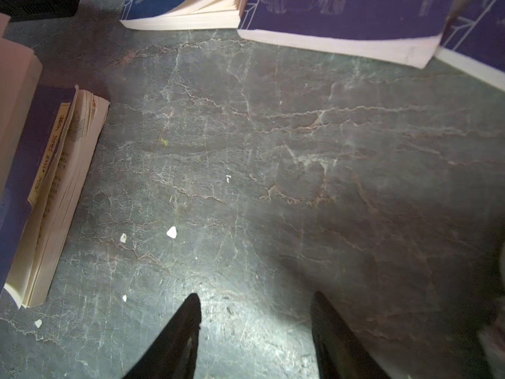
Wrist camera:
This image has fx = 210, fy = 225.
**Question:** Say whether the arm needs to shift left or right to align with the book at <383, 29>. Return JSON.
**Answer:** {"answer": "right"}

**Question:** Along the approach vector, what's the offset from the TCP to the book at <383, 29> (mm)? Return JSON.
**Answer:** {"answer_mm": 91}

